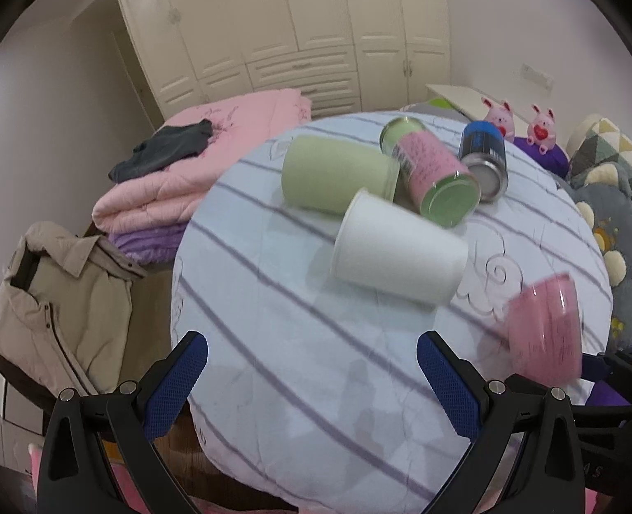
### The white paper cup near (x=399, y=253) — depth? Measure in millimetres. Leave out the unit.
151

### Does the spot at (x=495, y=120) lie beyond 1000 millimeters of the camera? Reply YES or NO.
NO.

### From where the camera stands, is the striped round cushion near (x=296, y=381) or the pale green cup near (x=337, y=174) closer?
striped round cushion

